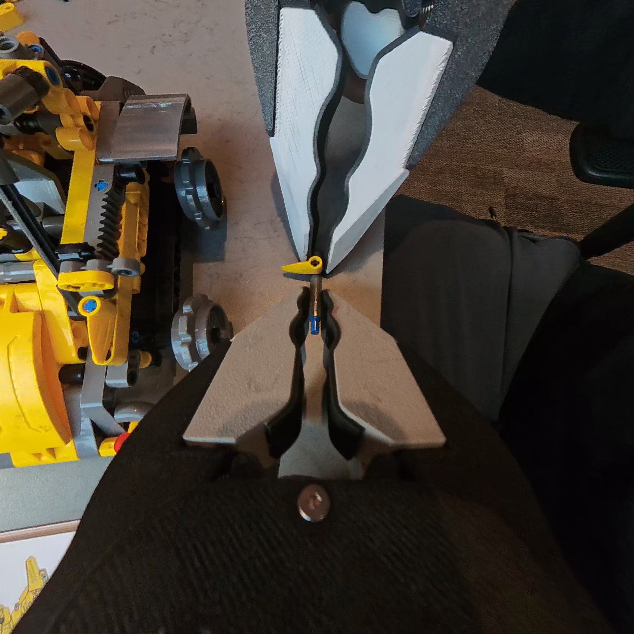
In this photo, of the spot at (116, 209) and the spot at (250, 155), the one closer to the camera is the spot at (116, 209).
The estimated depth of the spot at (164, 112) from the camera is 10.7 centimeters.
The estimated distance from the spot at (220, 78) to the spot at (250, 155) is 6.9 centimeters.
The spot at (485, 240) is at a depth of 27.0 centimeters.
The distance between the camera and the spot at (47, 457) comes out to 10.4 centimeters.
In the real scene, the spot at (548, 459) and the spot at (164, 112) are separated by 28.8 centimeters, point to point.
